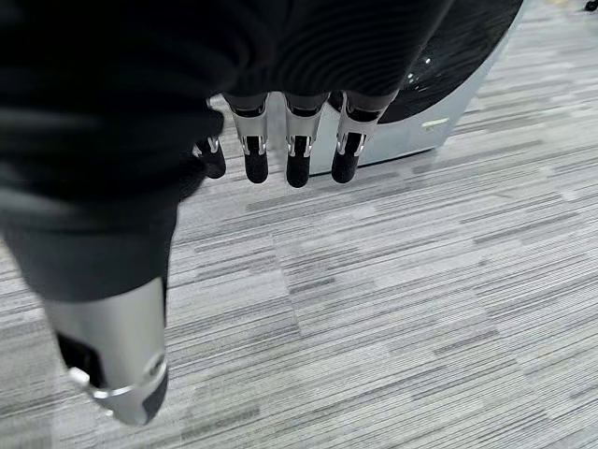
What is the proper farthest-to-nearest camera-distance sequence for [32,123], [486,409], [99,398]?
[486,409] > [99,398] > [32,123]

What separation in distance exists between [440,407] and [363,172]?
65.4cm

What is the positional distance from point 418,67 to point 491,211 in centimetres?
48.0

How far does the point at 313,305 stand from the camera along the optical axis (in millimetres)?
727

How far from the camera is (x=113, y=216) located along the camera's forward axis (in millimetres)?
49

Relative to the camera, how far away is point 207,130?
6.8 cm

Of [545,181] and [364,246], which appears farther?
[545,181]

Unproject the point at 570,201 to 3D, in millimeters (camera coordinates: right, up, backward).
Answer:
(863, 111, -881)

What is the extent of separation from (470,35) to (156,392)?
0.821 meters

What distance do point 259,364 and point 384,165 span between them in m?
0.710

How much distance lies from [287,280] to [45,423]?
60.3cm

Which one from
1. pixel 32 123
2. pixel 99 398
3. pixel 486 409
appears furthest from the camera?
pixel 486 409

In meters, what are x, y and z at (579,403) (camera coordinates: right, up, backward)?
(0.635, -0.354, -0.617)

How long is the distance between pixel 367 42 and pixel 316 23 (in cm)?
1.6

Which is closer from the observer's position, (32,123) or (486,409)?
(32,123)

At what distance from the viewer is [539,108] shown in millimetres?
1093

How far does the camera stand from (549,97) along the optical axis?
3.693 ft

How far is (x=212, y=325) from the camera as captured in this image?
0.703m

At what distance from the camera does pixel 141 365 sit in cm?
6.7

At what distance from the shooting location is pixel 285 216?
2.821 ft

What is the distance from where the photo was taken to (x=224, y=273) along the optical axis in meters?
0.771

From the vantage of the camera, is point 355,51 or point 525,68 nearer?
point 355,51

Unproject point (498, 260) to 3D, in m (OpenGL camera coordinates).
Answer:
(0.571, -0.058, -0.785)
